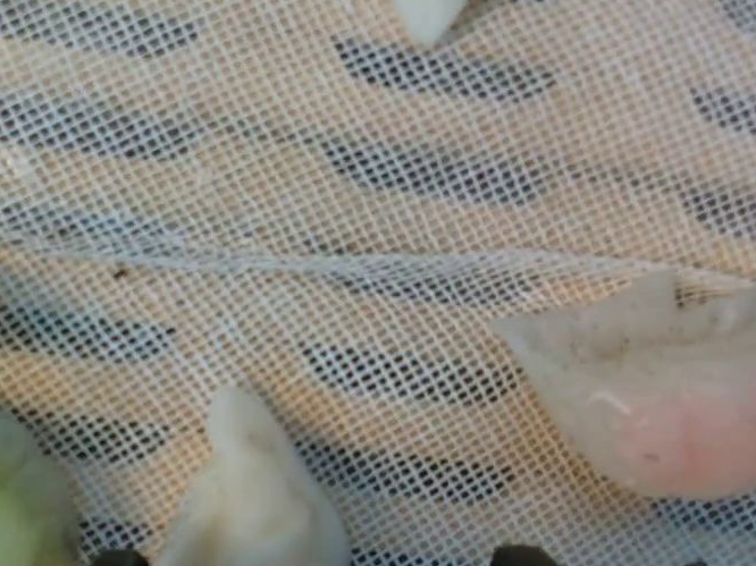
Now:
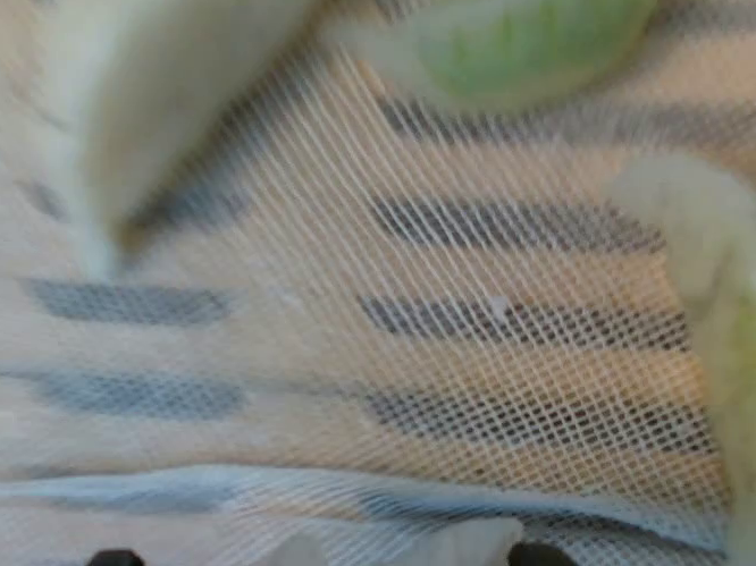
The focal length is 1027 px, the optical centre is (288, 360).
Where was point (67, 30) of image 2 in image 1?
out of view
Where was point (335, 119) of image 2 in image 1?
out of view
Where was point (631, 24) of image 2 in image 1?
out of view
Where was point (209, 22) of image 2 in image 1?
out of view
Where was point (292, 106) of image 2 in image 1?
out of view
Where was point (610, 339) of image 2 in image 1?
out of view
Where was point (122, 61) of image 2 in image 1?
out of view
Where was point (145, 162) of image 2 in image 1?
out of view
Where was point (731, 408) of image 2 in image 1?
out of view
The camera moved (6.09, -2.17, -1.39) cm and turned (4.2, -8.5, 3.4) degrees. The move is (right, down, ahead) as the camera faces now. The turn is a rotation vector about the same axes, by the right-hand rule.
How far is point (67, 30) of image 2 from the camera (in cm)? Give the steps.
Match in image 1: out of view, so can't triangulate
Depth ≈ 12.4 cm
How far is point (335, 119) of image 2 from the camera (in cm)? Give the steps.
Match in image 1: out of view, so can't triangulate
Depth ≈ 14.4 cm
